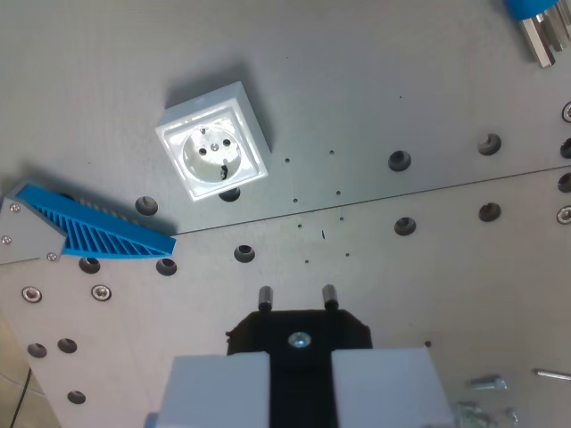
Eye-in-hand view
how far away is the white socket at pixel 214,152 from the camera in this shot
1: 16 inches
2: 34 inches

1: 16 inches

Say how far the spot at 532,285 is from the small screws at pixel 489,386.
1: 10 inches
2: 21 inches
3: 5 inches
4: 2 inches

3: 5 inches

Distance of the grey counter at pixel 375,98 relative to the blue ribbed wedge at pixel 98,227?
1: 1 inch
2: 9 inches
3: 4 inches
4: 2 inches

2: 9 inches

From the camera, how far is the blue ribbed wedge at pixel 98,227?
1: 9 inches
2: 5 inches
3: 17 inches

3: 17 inches

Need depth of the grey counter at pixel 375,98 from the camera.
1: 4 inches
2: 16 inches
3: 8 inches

2: 16 inches

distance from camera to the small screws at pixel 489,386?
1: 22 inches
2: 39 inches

1: 22 inches

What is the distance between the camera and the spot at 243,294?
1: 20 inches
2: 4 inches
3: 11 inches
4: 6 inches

1: 20 inches

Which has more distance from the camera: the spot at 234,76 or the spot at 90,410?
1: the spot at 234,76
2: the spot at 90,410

2: the spot at 90,410

